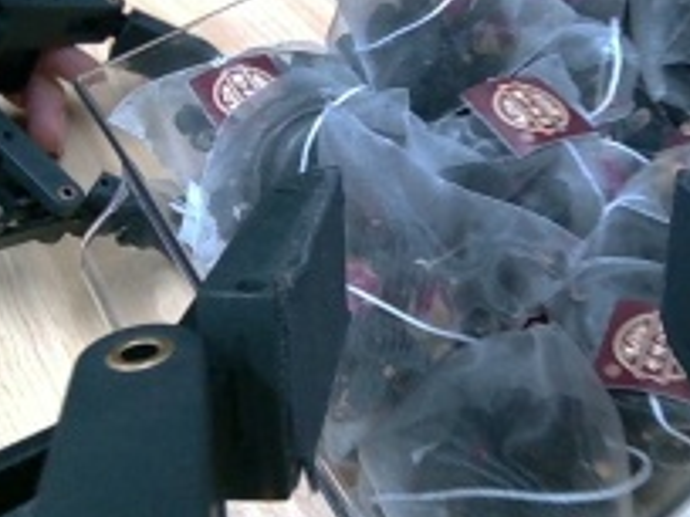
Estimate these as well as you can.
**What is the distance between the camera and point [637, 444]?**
about 11.0 cm

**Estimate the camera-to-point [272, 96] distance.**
about 15.9 cm

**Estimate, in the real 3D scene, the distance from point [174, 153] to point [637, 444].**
about 11.3 cm

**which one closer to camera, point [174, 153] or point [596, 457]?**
point [596, 457]

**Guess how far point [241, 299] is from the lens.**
about 7.4 cm

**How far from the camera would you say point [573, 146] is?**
about 13.5 cm

